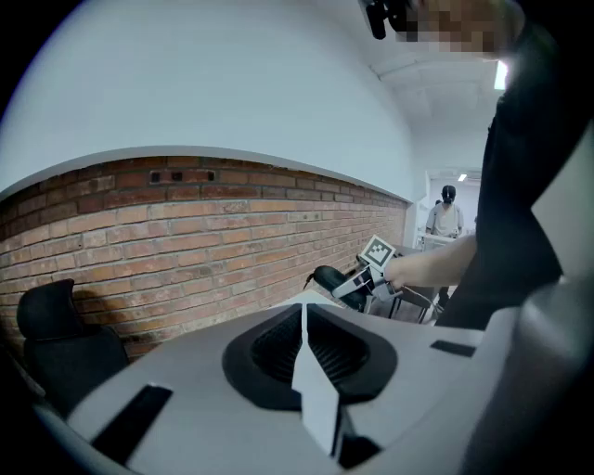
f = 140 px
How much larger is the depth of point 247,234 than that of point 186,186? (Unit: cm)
17 cm
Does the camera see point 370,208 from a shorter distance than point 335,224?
no
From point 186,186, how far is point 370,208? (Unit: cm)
138 cm
